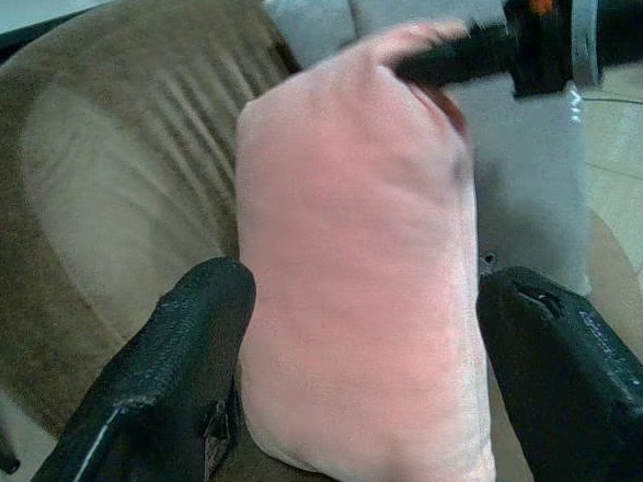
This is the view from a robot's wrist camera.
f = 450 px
[request] Say the depth of the point at (536, 148).
Options: 944 mm | 437 mm | 2039 mm | 202 mm
[reply] 437 mm
[request] How far is the point at (65, 132) to the point at (112, 370)?
Options: 460 mm | 258 mm | 145 mm | 81 mm
[reply] 460 mm
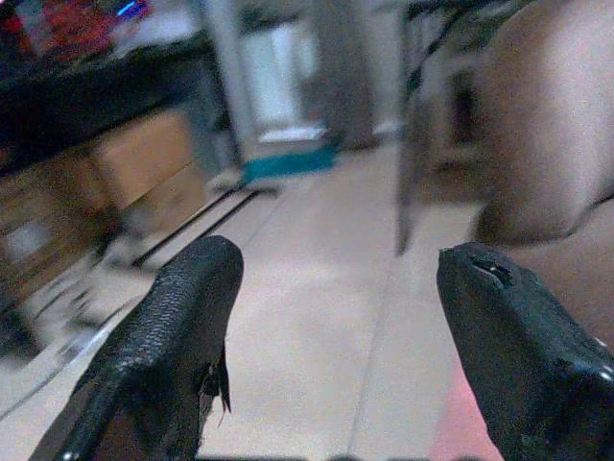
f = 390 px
[request] Say the depth of the point at (75, 363).
Options: 474 mm | 993 mm
[reply] 993 mm
[request] How far is the point at (56, 343) to the point at (91, 322)?
Options: 120 mm | 38 mm | 21 mm | 68 mm
[reply] 120 mm
